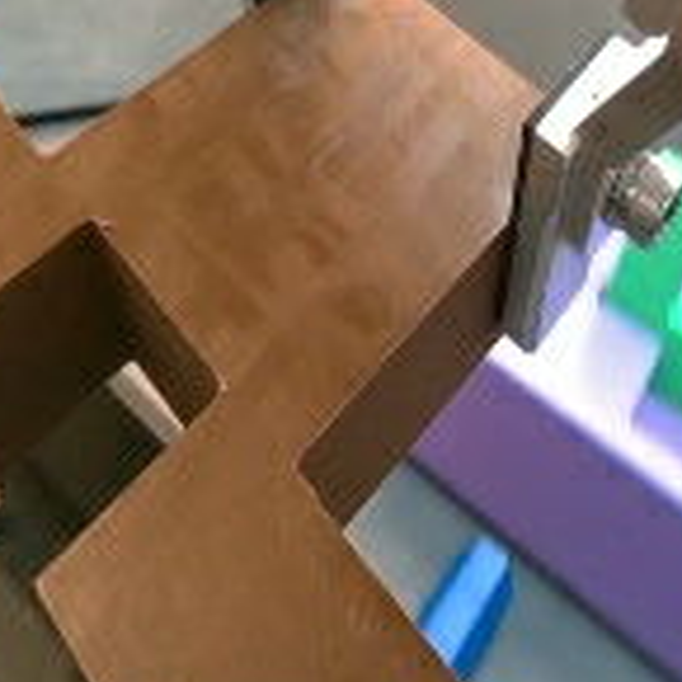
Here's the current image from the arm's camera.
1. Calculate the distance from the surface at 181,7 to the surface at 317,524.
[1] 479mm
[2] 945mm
1
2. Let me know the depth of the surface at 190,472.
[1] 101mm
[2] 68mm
1
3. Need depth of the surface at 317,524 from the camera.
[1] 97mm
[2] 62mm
1
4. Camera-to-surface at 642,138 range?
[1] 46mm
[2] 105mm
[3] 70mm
2
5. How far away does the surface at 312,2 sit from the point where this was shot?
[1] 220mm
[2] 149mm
2
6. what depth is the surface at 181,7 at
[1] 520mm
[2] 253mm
1
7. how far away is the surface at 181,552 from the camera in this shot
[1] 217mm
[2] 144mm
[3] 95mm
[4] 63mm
3
